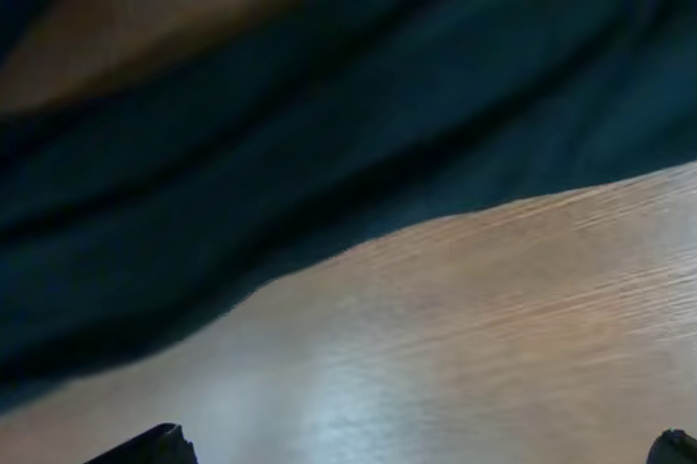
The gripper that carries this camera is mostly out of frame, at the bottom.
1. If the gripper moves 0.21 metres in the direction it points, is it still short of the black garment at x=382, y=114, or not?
nope
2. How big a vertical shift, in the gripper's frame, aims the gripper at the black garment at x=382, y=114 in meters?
0.05 metres up
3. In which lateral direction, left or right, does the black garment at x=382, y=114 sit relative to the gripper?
left
